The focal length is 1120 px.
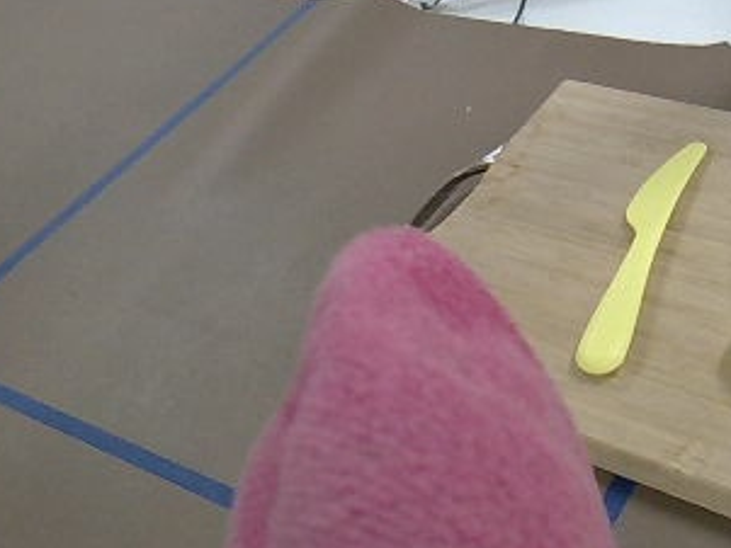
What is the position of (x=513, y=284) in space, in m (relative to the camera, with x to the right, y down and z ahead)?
(0.072, 0.005, 0.545)

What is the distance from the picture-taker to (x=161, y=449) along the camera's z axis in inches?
21.03

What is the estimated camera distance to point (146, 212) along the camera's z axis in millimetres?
688

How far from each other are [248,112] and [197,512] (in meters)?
0.329

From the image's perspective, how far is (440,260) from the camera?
190 mm

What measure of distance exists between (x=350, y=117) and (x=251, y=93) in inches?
3.34

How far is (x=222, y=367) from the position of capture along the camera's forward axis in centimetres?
56.7

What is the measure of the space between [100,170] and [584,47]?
319 millimetres

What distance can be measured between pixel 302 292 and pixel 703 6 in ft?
1.672

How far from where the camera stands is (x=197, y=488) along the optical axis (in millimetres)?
510

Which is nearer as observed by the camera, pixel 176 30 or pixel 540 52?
pixel 540 52

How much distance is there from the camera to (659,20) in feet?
3.049

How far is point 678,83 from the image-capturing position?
665 millimetres

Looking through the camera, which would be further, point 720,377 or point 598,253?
point 598,253

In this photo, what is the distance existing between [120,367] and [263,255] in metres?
0.102

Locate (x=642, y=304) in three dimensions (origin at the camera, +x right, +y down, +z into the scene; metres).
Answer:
(0.127, 0.014, 0.514)

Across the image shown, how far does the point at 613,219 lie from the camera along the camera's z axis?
0.564 meters

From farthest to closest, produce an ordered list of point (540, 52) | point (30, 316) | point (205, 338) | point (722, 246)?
point (540, 52), point (30, 316), point (205, 338), point (722, 246)

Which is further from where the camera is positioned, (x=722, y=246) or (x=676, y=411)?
(x=722, y=246)

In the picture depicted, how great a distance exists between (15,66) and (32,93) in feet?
0.174

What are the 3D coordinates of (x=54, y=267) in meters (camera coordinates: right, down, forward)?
(-0.182, -0.003, 0.665)

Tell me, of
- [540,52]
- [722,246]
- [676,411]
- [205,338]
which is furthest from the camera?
[540,52]

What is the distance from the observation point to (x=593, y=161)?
60.4cm
